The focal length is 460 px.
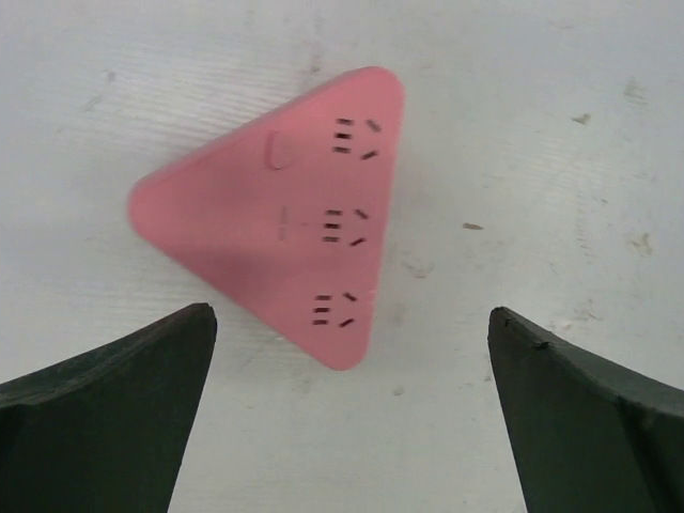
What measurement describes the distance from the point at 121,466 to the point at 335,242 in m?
0.143

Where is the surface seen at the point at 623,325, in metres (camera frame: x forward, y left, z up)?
(0.306, -0.194, -0.048)

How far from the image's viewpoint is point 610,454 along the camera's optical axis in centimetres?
7.1

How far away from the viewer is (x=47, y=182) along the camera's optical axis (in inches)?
8.95

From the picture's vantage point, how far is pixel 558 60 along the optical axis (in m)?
0.259

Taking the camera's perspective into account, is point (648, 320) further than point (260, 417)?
Yes

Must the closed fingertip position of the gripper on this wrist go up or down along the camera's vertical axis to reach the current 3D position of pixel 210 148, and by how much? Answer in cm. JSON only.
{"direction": "up", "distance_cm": 6.5}

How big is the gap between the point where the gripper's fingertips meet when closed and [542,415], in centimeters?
6.7

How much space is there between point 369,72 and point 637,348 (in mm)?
266

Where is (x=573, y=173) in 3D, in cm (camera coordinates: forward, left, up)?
(27.6, -14.2, 5.1)

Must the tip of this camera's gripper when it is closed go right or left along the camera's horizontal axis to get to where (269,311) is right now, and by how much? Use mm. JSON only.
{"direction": "left", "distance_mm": 37}

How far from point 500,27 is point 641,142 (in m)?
0.119

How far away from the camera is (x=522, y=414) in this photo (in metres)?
0.113

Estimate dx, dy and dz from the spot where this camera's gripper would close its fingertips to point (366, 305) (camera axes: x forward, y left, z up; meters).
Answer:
(0.087, -0.010, -0.006)

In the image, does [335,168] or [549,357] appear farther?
[335,168]

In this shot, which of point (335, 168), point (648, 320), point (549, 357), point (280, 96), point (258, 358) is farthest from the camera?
point (648, 320)

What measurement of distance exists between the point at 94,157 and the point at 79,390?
17.8 centimetres

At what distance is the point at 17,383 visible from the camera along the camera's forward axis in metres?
0.088

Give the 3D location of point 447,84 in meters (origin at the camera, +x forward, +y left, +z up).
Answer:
(0.251, -0.058, 0.094)

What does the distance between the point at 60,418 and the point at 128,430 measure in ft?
0.078

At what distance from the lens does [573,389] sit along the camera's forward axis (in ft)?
0.278

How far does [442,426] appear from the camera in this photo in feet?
0.972

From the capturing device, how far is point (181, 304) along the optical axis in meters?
0.251

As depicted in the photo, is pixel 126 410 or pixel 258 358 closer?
pixel 126 410

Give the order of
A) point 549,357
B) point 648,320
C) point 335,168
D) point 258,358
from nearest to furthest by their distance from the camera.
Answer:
point 549,357
point 335,168
point 258,358
point 648,320

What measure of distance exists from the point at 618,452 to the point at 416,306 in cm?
20.6

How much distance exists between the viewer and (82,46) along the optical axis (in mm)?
218
